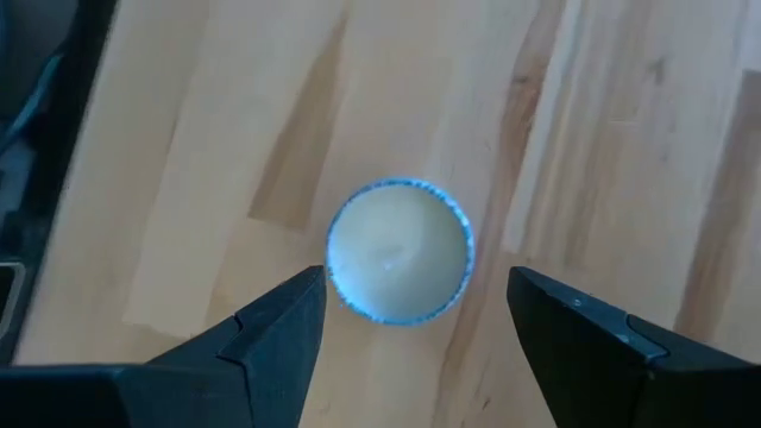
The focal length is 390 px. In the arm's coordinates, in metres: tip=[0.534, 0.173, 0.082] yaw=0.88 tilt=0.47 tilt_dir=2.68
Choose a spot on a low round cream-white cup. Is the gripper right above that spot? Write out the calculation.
Low round cream-white cup: pixel (400, 252)
Where the gripper would land: (428, 272)
Error right in the image ≈ -0.012 m
Error up in the image ≈ 0.008 m
Image right, in the arm's axes = (cos(yaw), sin(yaw)) = (cos(0.88), sin(0.88)) = (0.637, 0.771)
Image up, in the arm's axes = (-sin(yaw), cos(yaw)) = (-0.771, 0.637)
Move = error right × image right + error up × image up = -0.012 × (0.637, 0.771) + 0.008 × (-0.771, 0.637) = (-0.014, -0.004) m
Goal = tip + move = (0.534, 0.173) + (-0.014, -0.004) = (0.520, 0.169) m
Distance to move = √((-0.014)² + (-0.004)²) = 0.015 m
Lined up (within 0.02 m)? 0.015 < 0.02, so yes
